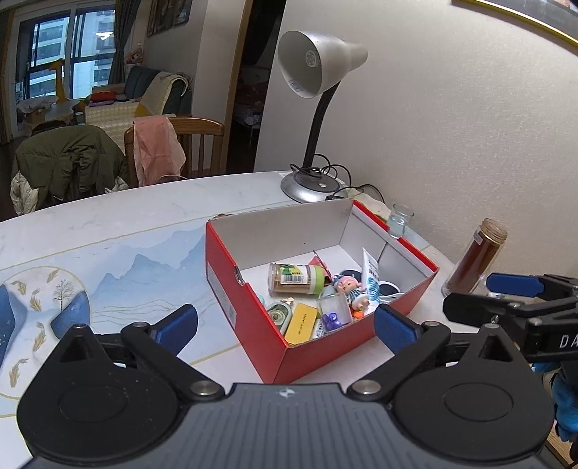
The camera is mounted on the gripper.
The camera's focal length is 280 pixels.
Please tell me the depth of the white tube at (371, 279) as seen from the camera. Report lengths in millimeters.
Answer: about 405 millimetres
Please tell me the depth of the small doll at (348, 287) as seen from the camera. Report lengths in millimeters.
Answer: about 392 millimetres
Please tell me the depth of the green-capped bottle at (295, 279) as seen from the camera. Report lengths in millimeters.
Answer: about 394 millimetres
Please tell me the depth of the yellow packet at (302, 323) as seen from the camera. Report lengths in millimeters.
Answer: about 340 millimetres
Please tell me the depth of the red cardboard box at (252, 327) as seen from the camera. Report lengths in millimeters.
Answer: about 283 millimetres
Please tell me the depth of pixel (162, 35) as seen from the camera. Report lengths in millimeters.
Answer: about 2281 millimetres
